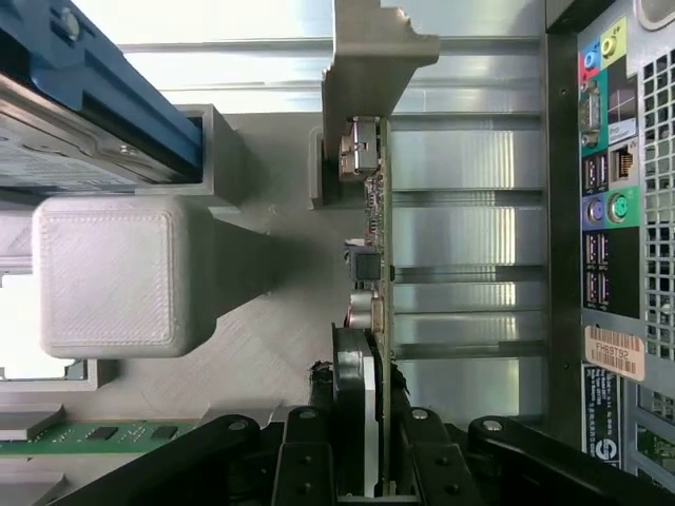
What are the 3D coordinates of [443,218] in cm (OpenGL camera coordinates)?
(5.6, 2.0, -21.8)

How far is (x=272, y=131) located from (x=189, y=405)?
0.147 m

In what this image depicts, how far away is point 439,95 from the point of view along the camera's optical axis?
0.217 meters

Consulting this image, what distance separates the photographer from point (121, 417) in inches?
8.31

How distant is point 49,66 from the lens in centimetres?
8.2

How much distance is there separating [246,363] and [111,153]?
0.124 metres

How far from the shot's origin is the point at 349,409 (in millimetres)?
117

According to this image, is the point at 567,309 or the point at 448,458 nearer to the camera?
the point at 448,458

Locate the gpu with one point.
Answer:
(377,237)

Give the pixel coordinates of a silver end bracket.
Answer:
[369, 53]

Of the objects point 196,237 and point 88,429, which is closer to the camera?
point 196,237

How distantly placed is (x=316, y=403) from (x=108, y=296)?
69 mm

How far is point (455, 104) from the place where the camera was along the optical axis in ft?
0.712

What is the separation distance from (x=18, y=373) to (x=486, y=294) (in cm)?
23.5

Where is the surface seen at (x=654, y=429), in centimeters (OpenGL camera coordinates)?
(14.1, -7.6, -18.2)

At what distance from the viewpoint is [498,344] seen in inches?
8.59

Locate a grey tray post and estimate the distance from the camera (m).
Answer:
(115,275), 0.070 m

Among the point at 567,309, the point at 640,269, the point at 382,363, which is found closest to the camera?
the point at 382,363

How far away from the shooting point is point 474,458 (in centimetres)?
9.6

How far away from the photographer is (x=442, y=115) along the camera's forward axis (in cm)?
21.7
